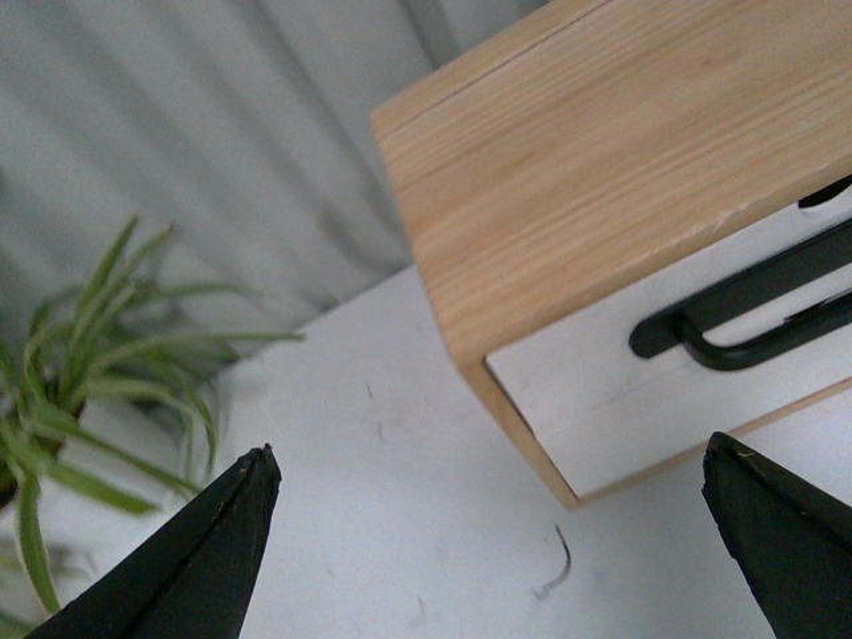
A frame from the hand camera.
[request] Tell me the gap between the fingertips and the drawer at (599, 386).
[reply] 17.8 cm
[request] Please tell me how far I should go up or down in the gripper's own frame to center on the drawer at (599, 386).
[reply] down by 8.7 cm
